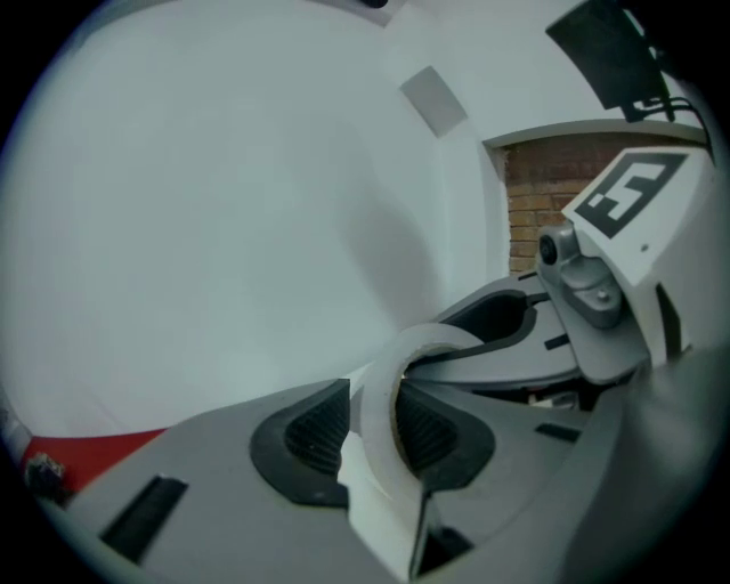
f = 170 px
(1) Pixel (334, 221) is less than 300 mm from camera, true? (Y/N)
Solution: N
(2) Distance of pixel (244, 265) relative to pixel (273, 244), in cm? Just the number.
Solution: 7.4
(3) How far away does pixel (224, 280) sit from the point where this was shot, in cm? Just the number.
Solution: 29.5
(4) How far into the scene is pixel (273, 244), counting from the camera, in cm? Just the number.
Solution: 33.5
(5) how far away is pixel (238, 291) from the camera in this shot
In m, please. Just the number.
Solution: 0.314
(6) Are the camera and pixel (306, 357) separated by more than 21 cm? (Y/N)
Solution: Y
